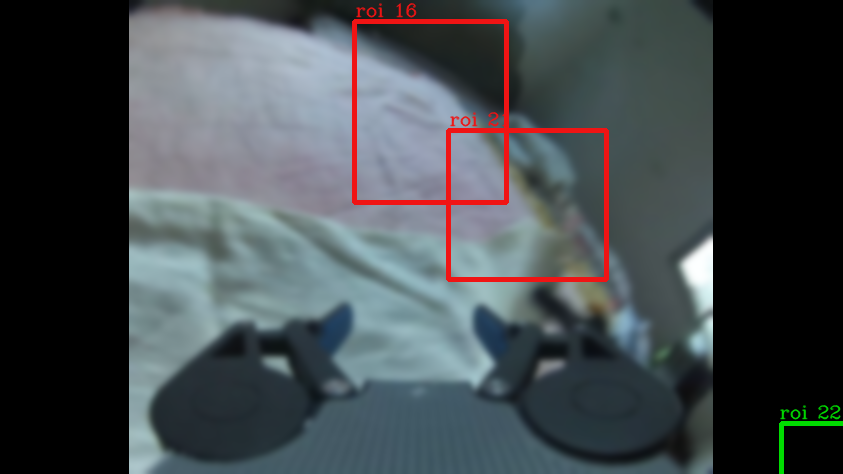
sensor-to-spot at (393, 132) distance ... 417 millimetres
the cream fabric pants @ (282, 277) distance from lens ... 174 millimetres
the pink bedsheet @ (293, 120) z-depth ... 282 millimetres
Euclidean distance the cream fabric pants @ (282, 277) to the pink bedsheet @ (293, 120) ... 212 millimetres
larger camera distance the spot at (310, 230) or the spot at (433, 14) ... the spot at (433, 14)
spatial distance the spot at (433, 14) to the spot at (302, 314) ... 1624 millimetres
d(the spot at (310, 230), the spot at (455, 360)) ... 172 millimetres
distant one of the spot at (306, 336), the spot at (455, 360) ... the spot at (455, 360)
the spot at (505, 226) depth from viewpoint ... 472 millimetres
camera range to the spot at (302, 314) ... 172 millimetres
